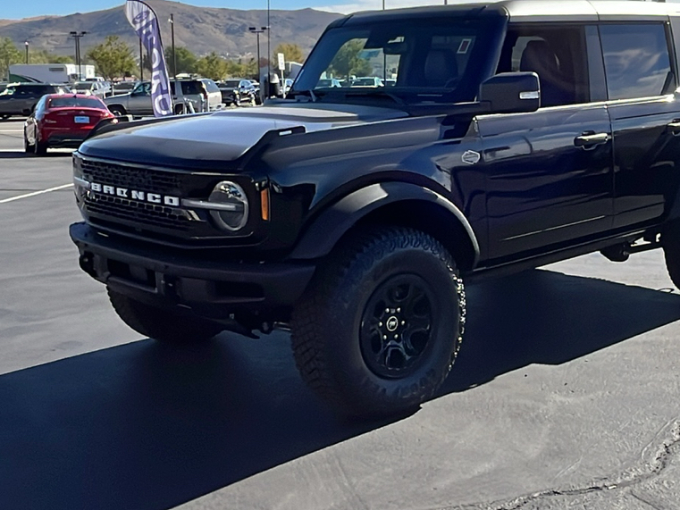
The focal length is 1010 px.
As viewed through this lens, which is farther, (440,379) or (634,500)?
(440,379)

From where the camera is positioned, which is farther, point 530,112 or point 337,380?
point 530,112

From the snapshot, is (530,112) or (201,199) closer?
(201,199)

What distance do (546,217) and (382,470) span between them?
191 centimetres

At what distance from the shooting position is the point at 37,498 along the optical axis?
12.9 ft

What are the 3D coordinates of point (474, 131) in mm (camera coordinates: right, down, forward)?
(668, -614, 4996)

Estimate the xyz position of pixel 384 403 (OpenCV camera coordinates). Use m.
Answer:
(0.20, 0.67, 4.60)

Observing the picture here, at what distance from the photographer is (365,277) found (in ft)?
14.6

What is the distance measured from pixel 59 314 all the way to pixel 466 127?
3.26 m

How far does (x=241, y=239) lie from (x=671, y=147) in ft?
10.1

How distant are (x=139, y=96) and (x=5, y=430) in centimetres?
3712

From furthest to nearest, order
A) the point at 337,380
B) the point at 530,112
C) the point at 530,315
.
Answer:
the point at 530,315
the point at 530,112
the point at 337,380

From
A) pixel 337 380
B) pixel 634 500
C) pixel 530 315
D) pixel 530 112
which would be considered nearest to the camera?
pixel 634 500

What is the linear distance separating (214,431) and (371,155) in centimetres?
144

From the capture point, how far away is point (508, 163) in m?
5.14

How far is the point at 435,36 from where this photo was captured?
5.50 m

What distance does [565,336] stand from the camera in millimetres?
6007

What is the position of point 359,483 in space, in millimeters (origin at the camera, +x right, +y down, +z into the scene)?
(80, 899, 4013)

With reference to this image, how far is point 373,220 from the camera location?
15.5 feet

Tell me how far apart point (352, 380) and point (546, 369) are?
54.5 inches

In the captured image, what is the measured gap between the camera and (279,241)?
172 inches

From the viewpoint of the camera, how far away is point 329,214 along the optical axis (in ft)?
14.5

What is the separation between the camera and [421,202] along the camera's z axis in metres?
4.75
